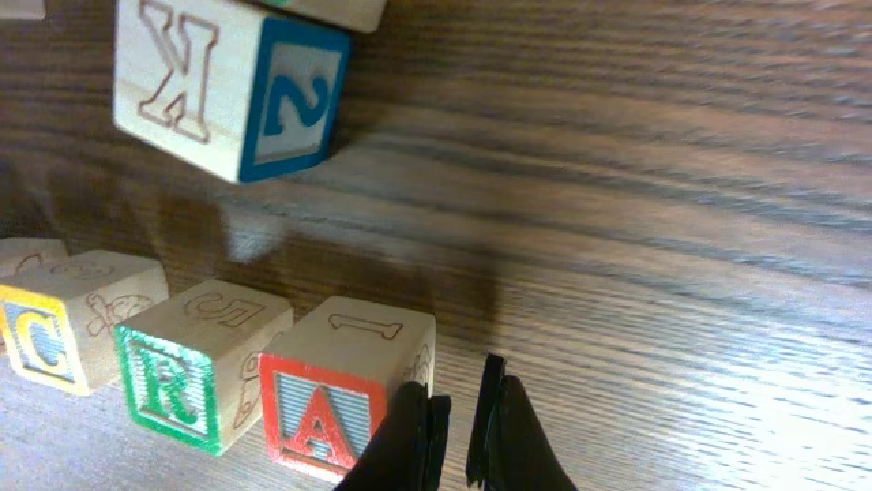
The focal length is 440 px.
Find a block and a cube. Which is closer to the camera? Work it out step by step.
Block: pixel (232, 70), depth: about 7.5 cm
Cube: pixel (192, 343), depth: about 10.1 cm
Comparison: 7.5 < 10.1
Closer to the camera: block
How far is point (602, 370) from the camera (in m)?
0.101
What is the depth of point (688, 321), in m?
0.091
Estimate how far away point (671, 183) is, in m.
0.085
